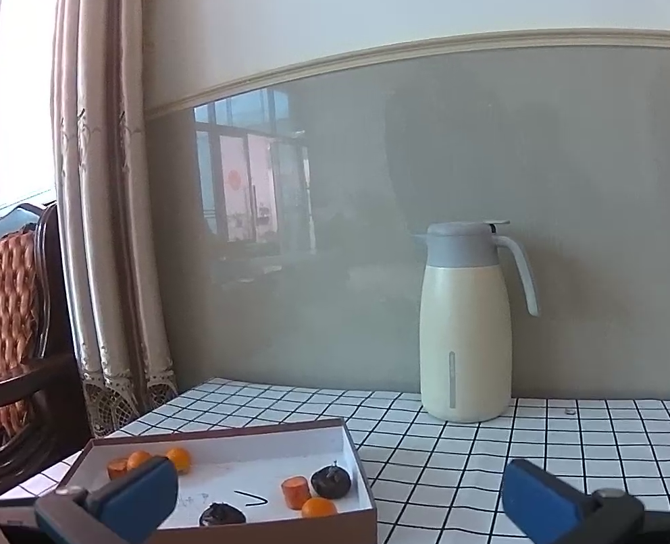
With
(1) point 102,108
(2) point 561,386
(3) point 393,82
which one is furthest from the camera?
(1) point 102,108

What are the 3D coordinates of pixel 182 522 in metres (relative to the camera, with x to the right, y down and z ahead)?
(-0.157, 0.249, 0.449)

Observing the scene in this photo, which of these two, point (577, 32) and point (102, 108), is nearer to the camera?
point (577, 32)

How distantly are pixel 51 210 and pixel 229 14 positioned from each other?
1.773 feet

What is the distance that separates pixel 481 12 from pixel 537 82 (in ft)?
0.483

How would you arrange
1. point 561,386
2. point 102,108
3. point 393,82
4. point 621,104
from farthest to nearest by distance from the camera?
point 102,108 > point 393,82 > point 561,386 > point 621,104

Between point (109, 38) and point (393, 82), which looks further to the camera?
point (109, 38)

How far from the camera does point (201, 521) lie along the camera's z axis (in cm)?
42.2

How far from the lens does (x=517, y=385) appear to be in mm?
729

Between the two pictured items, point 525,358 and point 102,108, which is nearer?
point 525,358

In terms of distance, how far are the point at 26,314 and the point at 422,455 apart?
34.08 inches

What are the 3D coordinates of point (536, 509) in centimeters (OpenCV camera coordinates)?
(4.8, 5.5, 10.2)

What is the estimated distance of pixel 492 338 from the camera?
0.636 metres

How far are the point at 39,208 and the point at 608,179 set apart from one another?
113.6 centimetres

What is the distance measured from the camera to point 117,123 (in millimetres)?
877

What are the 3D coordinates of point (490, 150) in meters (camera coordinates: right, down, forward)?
(0.228, -0.187, 0.716)

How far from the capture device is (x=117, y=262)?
89.3cm

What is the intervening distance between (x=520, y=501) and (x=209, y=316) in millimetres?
878

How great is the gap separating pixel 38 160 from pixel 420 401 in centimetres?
127.2

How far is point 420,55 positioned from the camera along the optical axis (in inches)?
29.18

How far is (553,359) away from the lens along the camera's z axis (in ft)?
2.306

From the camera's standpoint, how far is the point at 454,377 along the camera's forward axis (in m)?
0.640

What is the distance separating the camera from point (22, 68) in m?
1.302
